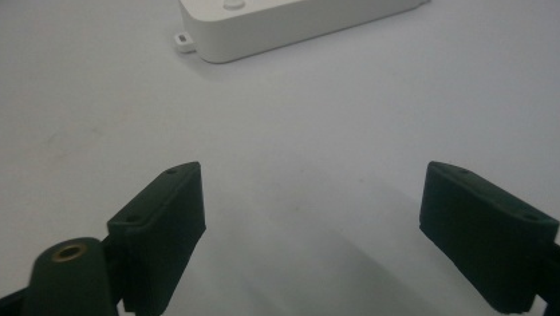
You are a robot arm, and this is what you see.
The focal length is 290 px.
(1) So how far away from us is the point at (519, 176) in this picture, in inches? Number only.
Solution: 5.7
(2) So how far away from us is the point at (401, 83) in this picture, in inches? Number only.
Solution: 7.5
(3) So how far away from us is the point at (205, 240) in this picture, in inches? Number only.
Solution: 4.9
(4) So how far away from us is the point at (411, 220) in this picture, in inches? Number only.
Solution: 5.1
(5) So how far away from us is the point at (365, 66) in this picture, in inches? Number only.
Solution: 7.9
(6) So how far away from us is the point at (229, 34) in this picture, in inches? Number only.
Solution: 7.5
